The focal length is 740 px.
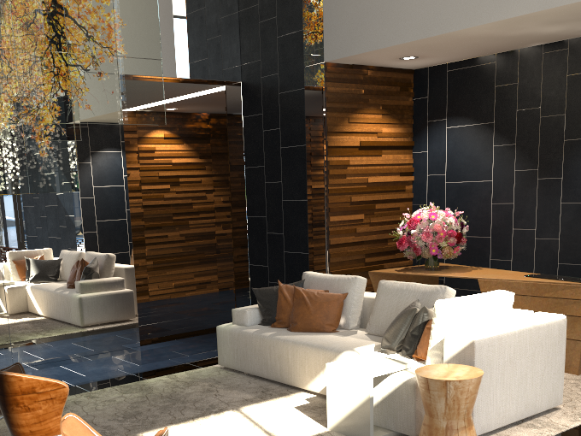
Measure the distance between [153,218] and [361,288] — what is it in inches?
226

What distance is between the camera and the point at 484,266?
7824 millimetres

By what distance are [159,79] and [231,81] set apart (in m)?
1.79

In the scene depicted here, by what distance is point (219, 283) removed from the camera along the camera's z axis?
474 inches

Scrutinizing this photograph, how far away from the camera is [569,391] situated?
5614 mm

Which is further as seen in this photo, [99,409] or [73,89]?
[73,89]

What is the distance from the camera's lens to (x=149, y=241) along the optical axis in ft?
36.7

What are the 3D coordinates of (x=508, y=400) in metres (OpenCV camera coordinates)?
(1.42, 1.18, 4.72)

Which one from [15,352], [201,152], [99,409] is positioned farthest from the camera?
[201,152]

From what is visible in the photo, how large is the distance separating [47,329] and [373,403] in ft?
12.4

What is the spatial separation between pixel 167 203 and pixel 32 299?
4.51 meters

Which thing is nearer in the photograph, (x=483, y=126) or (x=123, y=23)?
(x=123, y=23)

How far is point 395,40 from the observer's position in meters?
6.95

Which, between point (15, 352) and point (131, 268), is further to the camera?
point (131, 268)

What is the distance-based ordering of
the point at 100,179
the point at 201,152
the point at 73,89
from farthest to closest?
the point at 201,152
the point at 100,179
the point at 73,89

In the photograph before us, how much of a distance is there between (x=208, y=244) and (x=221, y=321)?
284 centimetres

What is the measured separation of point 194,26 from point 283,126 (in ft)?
4.65

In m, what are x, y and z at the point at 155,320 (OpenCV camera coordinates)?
(-1.77, 1.32, 9.48)

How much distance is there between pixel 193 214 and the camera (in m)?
11.7

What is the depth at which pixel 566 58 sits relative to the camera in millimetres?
7138

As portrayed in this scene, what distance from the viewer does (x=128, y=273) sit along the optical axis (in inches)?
305

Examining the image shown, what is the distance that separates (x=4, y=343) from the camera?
6.86m

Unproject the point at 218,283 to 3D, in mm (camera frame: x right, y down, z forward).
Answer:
(-1180, 1064, 12029)
